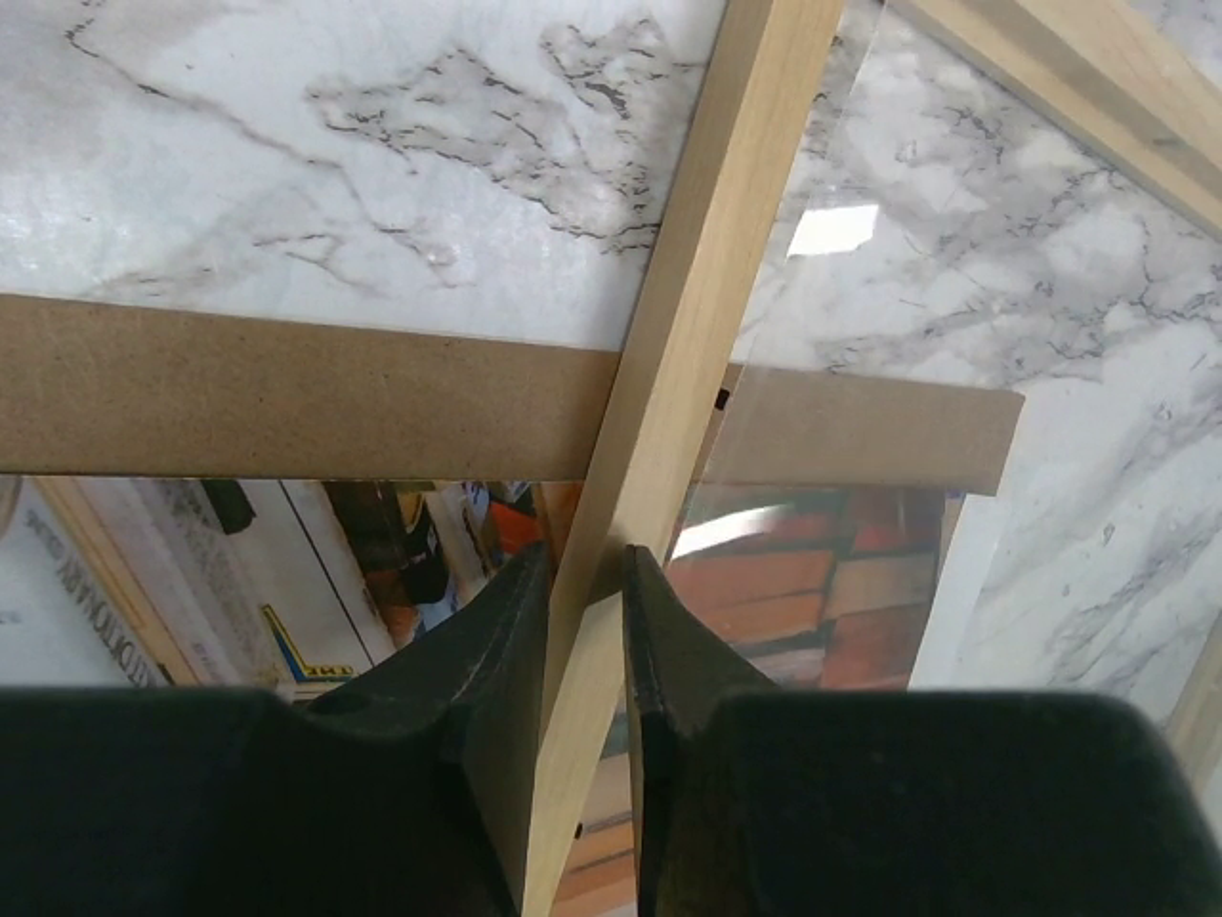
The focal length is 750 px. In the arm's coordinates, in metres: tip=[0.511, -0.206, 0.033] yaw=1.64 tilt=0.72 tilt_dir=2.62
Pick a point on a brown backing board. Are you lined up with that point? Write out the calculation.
Brown backing board: at (111, 390)
Going straight down, the gripper lands at: (583, 562)
Error right in the image ≈ -0.075 m
Error up in the image ≈ 0.039 m
Image right, in the arm's axes = (cos(yaw), sin(yaw)) = (cos(1.64), sin(1.64)) = (-0.069, 0.998)
Image up, in the arm's axes = (-sin(yaw), cos(yaw)) = (-0.998, -0.069)
Move = error right * image right + error up * image up = -0.075 * (-0.069, 0.998) + 0.039 * (-0.998, -0.069) = (-0.034, -0.078) m
Goal = tip + move = (0.511, -0.206) + (-0.034, -0.078) = (0.477, -0.284) m
Distance to move = sqrt((-0.034)^2 + (-0.078)^2) = 0.085 m
Lined up (within 0.02 m)? 0.085 >= 0.02, so no
